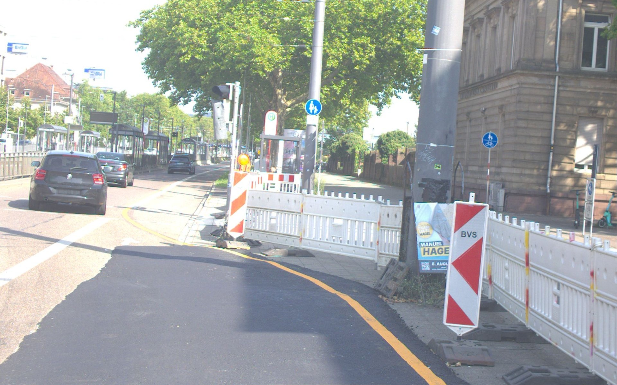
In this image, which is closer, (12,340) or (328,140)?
(12,340)

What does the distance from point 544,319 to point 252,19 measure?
48872mm

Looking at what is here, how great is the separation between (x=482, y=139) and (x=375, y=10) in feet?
36.7

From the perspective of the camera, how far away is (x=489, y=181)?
47.2m

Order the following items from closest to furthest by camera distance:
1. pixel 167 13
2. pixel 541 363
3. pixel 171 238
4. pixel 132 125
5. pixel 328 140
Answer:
1. pixel 541 363
2. pixel 171 238
3. pixel 328 140
4. pixel 167 13
5. pixel 132 125

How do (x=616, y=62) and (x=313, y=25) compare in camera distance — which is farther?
(x=313, y=25)

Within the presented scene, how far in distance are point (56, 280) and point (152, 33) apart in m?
49.6

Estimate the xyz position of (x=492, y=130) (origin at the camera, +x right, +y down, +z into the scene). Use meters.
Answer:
(6.95, -2.15, 41.21)

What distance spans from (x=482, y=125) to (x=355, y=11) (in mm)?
8997

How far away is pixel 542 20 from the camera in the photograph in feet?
135

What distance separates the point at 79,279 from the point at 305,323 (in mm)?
4675

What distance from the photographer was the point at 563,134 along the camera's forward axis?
41.1 m

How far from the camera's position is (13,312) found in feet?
35.8

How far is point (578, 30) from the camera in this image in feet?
135

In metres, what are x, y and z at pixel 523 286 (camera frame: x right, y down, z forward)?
(2.15, 0.97, 10.91)

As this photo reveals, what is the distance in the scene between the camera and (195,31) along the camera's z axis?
2128 inches

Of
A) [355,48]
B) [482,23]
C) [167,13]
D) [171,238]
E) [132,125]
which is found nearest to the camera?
[171,238]

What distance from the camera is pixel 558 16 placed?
4115 cm

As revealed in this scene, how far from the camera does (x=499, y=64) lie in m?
47.9

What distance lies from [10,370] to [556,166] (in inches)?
1381

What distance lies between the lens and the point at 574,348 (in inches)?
348

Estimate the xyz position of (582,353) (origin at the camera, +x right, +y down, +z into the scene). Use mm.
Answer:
(2154, 1280, 8592)

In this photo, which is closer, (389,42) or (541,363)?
(541,363)
